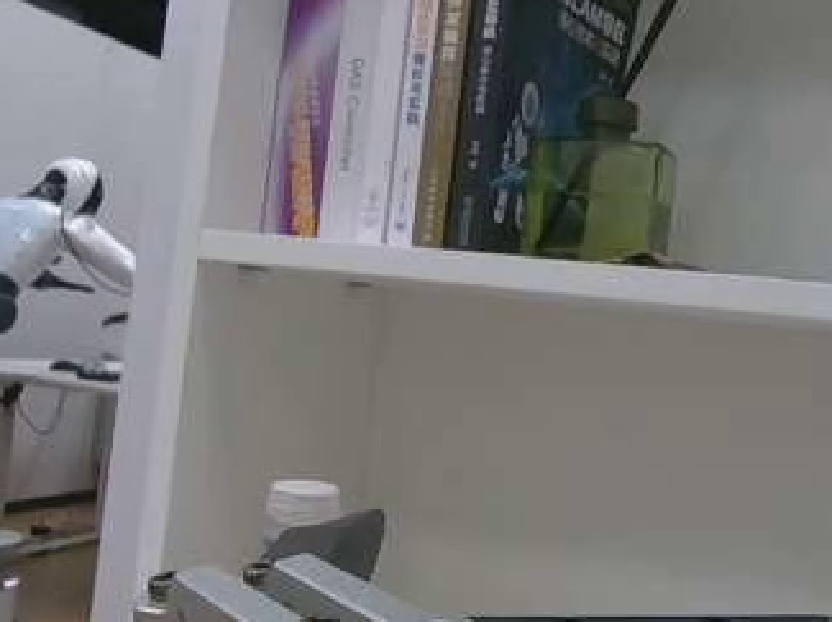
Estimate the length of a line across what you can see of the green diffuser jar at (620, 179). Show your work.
Physical span ≈ 9.3 cm
Edge pixels: (531, 172), (671, 184)
Span in pixels = √((671 − 531)² + (184 − 172)²) = 141 px
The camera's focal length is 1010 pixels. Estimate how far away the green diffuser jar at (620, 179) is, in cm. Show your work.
Distance from the camera = focal length × physical span ÷ span in pixels = 1010 × 9.3 ÷ 141 = 66.6 cm
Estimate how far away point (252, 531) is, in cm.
68.8
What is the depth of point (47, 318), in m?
4.22
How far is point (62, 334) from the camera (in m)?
4.29
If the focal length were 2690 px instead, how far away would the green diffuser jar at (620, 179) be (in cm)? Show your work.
Distance from the camera = focal length × physical span ÷ span in pixels = 2690 × 9.3 ÷ 141 = 177.4 cm
